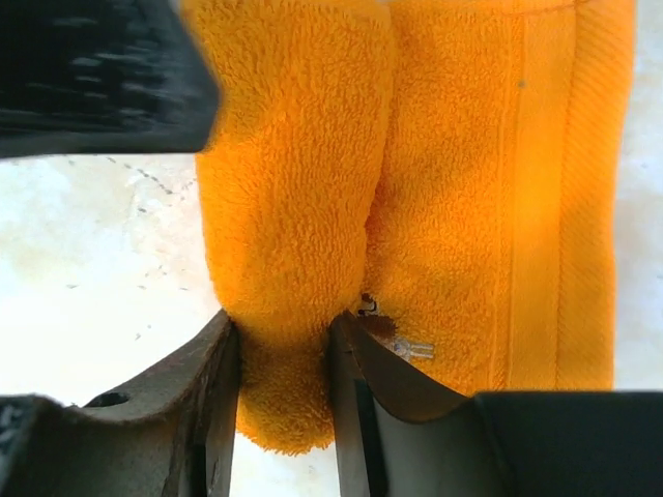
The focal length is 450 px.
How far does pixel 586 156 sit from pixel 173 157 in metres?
0.13

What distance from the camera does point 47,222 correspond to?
0.15 metres

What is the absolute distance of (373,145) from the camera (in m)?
0.12

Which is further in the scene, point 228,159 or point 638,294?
point 638,294

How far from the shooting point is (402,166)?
0.456 ft

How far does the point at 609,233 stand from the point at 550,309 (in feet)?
0.10

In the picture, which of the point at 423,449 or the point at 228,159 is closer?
the point at 423,449

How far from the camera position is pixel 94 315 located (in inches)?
6.38

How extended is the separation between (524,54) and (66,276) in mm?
169

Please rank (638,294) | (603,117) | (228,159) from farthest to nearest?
1. (638,294)
2. (603,117)
3. (228,159)

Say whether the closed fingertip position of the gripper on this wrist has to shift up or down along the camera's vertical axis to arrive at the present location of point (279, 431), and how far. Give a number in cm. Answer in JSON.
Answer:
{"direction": "down", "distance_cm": 3.2}

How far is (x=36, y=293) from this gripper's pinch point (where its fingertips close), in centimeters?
9.7

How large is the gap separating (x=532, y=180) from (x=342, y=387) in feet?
0.31

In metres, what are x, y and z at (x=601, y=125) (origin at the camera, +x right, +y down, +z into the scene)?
(0.078, -0.036, 0.135)

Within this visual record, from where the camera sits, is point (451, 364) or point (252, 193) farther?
point (451, 364)

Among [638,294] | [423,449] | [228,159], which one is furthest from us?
[638,294]

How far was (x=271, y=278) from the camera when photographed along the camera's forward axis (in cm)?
12.0

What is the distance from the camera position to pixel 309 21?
10.6cm

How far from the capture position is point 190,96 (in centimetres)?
6.8

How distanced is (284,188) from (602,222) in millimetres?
98

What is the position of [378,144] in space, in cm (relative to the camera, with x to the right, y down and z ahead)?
(1.3, -2.9, 12.5)

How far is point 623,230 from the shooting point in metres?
0.15

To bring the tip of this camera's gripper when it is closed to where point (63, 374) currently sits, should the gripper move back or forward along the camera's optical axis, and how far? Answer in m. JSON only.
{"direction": "forward", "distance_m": 0.021}

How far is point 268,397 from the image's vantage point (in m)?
0.13

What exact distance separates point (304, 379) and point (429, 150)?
78mm

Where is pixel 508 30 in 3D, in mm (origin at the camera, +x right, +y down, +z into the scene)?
(50, -62, 130)

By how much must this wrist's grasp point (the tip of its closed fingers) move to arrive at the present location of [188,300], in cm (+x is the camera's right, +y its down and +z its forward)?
(-3.8, -0.2, 1.2)
